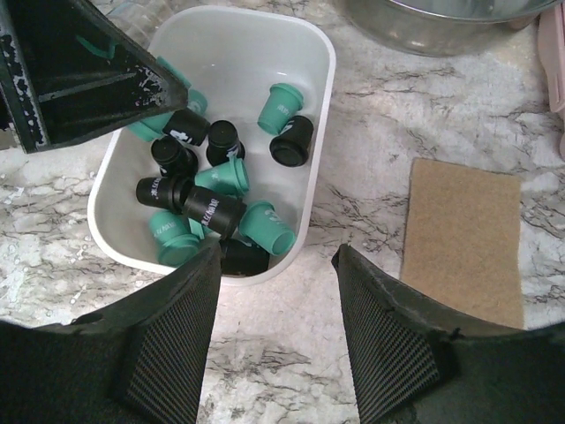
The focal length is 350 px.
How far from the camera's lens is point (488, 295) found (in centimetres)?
29.4

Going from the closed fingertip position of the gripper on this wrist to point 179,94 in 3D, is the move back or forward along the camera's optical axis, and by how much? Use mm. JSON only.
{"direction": "forward", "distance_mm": 33}

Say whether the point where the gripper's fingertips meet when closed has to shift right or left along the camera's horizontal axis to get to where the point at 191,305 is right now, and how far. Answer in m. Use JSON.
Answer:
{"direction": "left", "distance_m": 0.021}

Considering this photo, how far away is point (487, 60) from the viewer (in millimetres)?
380

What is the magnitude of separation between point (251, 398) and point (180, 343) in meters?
0.21

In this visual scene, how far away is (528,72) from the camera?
0.38 meters

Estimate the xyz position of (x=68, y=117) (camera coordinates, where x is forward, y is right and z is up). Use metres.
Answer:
(0.144, -0.091, 0.041)

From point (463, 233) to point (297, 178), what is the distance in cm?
16.0

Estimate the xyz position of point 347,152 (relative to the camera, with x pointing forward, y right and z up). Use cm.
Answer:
(34.3, 6.2, 6.1)

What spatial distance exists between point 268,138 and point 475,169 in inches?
8.06

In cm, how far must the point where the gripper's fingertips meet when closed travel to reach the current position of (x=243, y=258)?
13.1

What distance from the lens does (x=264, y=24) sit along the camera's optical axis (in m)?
0.32

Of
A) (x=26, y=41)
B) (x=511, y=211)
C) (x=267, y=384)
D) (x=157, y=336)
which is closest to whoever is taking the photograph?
(x=157, y=336)

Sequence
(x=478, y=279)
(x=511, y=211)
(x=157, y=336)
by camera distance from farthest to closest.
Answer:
1. (x=511, y=211)
2. (x=478, y=279)
3. (x=157, y=336)

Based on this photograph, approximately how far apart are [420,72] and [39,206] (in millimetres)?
410

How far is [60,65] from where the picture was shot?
13.5cm

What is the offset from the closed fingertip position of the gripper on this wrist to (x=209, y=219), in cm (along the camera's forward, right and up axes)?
(11.1, -5.0, 1.4)

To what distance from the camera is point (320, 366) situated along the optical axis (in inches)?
11.04

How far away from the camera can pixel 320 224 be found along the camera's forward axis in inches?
12.54

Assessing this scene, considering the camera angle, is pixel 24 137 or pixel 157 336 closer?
pixel 157 336

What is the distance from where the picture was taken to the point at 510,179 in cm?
33.3

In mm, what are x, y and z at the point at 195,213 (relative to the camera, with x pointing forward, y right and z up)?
(260, -67, 1)

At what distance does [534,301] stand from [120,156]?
0.37m

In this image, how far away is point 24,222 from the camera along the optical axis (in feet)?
1.04

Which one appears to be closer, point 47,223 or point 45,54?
point 45,54

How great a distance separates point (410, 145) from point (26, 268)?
37.7 centimetres

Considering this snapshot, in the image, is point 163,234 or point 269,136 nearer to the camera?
point 163,234
